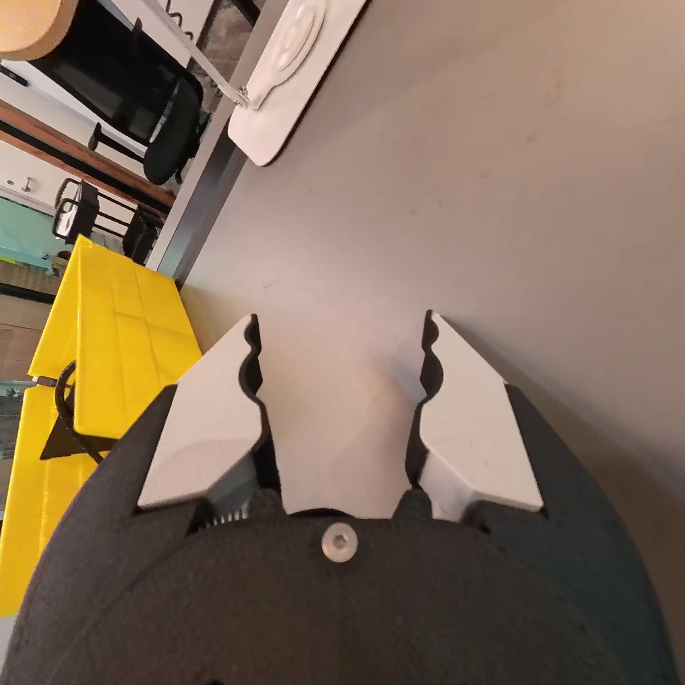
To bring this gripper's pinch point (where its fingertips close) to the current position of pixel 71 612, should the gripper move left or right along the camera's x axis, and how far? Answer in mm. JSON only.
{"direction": "left", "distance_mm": 42}

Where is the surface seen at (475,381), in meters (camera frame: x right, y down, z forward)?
(0.041, 0.012, 0.089)

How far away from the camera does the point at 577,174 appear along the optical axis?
12.3 centimetres

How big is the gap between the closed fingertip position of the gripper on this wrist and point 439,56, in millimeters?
178

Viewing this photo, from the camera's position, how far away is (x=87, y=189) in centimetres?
153.3

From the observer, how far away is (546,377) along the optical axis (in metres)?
0.116

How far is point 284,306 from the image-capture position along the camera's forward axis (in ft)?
0.764

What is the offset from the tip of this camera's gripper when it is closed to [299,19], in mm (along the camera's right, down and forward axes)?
(-44, -310, 137)

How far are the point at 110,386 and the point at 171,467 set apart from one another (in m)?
0.174

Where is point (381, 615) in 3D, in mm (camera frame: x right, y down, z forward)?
(6, 39, 41)

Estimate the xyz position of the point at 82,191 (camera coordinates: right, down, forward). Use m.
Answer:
(-1.327, -0.772, 1.465)

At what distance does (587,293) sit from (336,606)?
134mm

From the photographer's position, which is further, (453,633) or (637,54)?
(637,54)

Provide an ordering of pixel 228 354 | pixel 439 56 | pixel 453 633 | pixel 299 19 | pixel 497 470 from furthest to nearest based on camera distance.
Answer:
pixel 299 19 → pixel 439 56 → pixel 228 354 → pixel 497 470 → pixel 453 633

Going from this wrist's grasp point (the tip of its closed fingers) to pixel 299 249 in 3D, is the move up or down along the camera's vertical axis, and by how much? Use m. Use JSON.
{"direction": "up", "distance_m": 0.060}

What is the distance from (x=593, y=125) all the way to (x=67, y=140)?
2.748 m

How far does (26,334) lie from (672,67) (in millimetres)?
3501

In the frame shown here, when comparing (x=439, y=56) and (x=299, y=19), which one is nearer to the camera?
(x=439, y=56)

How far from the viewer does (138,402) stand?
200 millimetres

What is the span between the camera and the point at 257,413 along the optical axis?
0.258ft

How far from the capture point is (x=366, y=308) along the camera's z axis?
180mm

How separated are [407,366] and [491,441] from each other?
85mm

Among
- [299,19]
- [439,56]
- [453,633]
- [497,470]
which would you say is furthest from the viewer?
[299,19]

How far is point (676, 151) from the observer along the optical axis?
10.4 cm

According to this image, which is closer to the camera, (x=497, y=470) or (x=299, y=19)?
(x=497, y=470)

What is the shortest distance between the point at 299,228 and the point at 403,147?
9.7 centimetres

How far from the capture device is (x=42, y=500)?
28.2 cm
